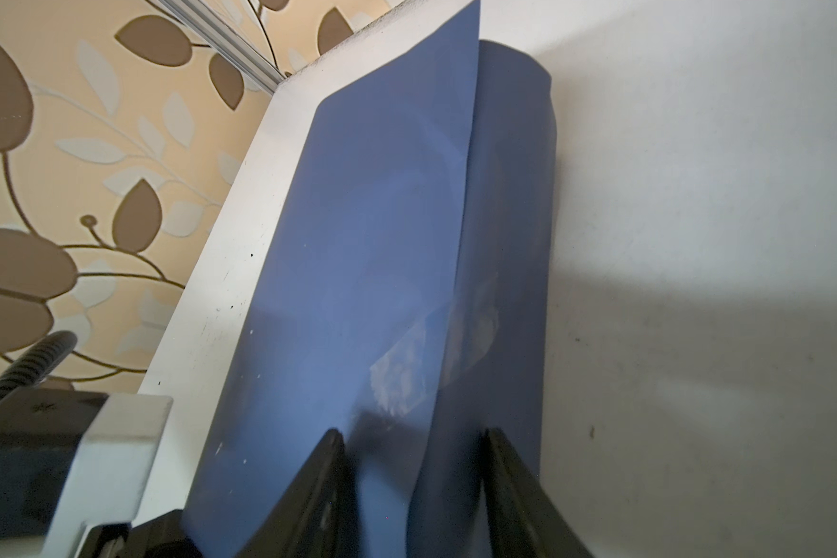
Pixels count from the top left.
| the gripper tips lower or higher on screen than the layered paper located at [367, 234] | lower |
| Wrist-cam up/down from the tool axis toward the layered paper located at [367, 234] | up |
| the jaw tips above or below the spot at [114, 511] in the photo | above |
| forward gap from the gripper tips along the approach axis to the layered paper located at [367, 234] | 0.062 m |
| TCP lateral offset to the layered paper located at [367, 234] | left by 0.018 m |
